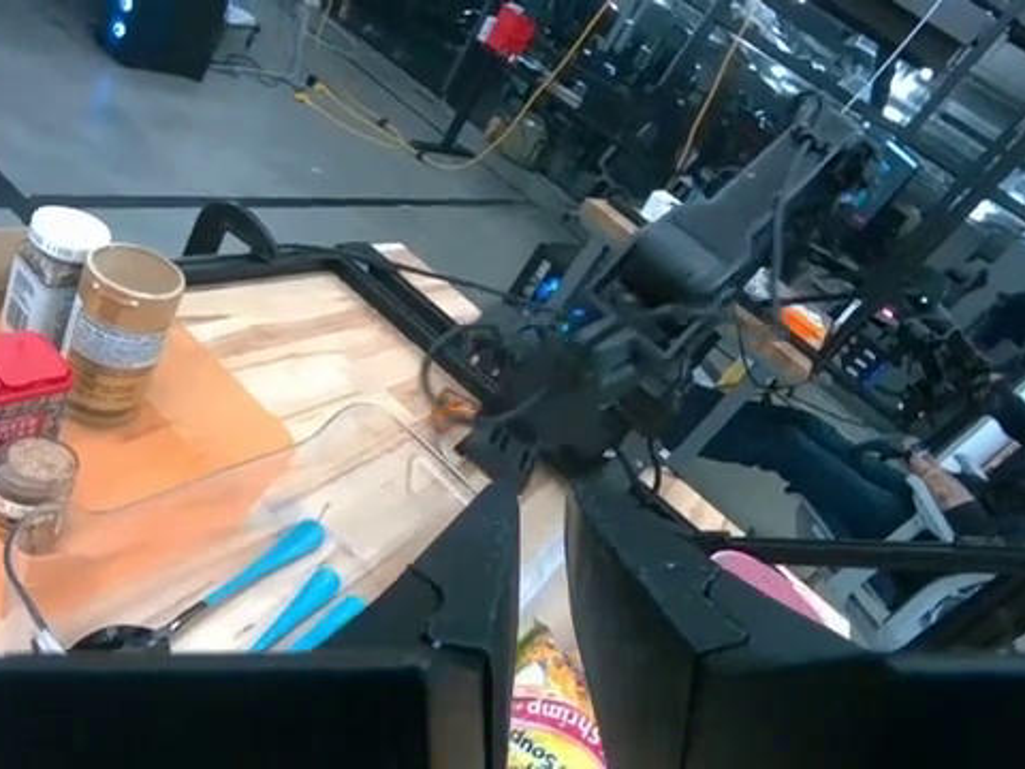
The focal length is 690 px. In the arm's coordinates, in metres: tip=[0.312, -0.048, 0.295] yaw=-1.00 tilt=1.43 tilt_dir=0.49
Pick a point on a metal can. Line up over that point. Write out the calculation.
Metal can: pixel (129, 297)
Where the gripper would land: below the picture
Gap right in the picture ≈ -0.152 m
Gap up in the picture ≈ 0.306 m
Picture right, in the arm's axes = (cos(yaw), sin(yaw)) = (cos(-1.00), sin(-1.00)) = (0.540, -0.841)
Picture up, in the arm's axes = (-sin(yaw), cos(yaw)) = (0.841, 0.540)
Move = gap right * picture right + gap up * picture up = -0.152 * (0.540, -0.841) + 0.306 * (0.841, 0.540) = (0.175, 0.293) m
Target = tip + move = (0.312, -0.048) + (0.175, 0.293) = (0.487, 0.245) m
Distance to move = sqrt(0.175^2 + 0.293^2) = 0.341 m
Lined up before moving (within 0.02 m)? 0.341 >= 0.02, so no
